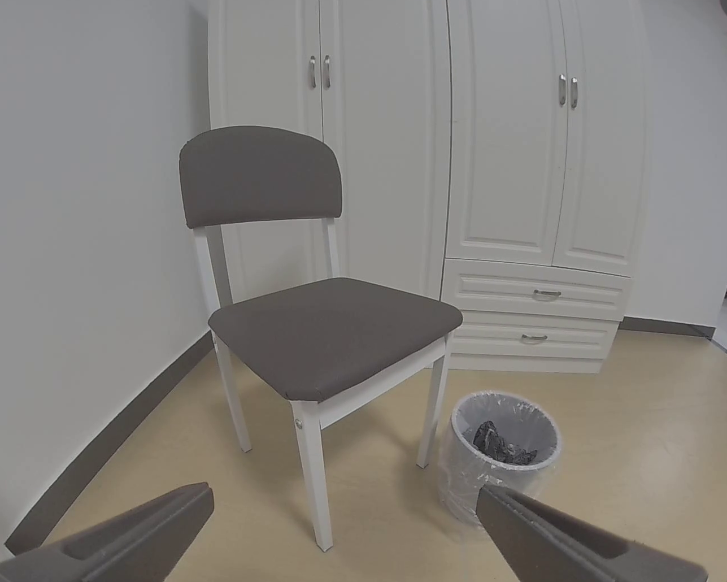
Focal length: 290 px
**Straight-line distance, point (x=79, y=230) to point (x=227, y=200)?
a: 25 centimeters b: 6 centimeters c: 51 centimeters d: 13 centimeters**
c: 51 centimeters

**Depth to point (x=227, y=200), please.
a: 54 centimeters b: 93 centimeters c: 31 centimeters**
a: 54 centimeters

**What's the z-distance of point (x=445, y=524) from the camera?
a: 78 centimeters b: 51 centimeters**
b: 51 centimeters

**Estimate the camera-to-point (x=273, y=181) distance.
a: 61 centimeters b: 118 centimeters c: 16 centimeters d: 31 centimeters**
a: 61 centimeters

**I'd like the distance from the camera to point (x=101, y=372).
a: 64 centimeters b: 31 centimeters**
a: 64 centimeters

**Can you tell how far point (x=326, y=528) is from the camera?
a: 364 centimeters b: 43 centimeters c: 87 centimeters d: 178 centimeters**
b: 43 centimeters

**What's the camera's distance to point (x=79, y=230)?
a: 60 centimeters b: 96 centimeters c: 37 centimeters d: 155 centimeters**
a: 60 centimeters

